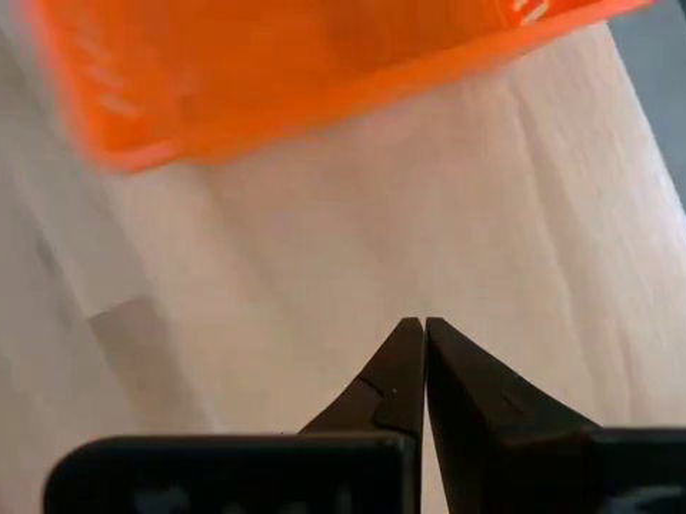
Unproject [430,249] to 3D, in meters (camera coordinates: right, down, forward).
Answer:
(0.060, -0.005, 0.313)

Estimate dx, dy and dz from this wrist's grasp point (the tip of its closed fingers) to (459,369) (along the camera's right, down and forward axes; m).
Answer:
(-0.001, 0.000, -0.030)

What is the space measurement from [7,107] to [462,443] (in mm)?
315

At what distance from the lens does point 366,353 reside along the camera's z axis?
0.995ft

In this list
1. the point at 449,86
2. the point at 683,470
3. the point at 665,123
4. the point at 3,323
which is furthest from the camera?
the point at 665,123

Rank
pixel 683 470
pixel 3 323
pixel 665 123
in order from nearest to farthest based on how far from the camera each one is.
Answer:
pixel 683 470
pixel 3 323
pixel 665 123

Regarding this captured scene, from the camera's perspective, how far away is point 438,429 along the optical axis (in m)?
0.088

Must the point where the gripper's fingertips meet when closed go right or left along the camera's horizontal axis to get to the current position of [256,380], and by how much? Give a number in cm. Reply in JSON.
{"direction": "left", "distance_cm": 7.3}

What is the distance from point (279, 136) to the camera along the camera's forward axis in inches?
11.88

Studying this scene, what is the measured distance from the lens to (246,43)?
294mm

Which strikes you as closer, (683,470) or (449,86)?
(683,470)

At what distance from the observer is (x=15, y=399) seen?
10.76 inches

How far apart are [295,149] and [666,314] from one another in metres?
0.303

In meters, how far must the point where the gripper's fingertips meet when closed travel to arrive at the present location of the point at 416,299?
0.204

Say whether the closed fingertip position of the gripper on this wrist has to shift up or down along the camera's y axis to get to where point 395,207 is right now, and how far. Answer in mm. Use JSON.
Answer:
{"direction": "up", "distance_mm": 52}

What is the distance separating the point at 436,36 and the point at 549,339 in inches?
8.83

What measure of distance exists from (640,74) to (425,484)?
1342 mm

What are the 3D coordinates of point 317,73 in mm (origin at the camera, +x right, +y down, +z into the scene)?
(-15, -117, 300)

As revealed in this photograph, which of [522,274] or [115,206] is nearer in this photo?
[115,206]

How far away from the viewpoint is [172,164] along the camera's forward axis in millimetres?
292

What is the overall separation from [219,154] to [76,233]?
9.3cm

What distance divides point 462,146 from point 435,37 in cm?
7.4

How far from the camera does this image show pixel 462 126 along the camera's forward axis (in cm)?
32.0

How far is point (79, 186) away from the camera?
0.284 metres

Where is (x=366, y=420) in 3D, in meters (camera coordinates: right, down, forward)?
(0.003, 0.022, 0.061)

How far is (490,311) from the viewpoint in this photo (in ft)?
1.041

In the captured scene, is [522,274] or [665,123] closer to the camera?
[522,274]
